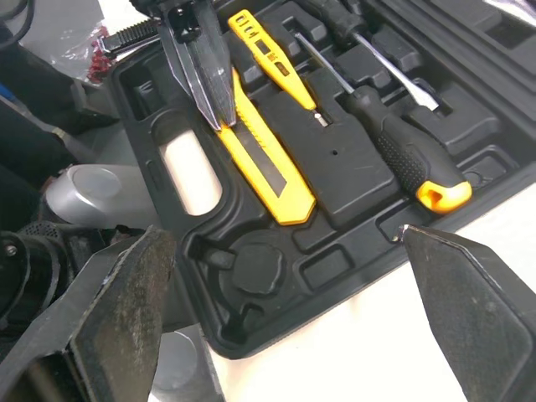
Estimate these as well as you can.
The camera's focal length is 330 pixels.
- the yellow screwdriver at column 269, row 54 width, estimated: 1.6 centimeters
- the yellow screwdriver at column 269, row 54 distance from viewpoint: 22.4 centimeters
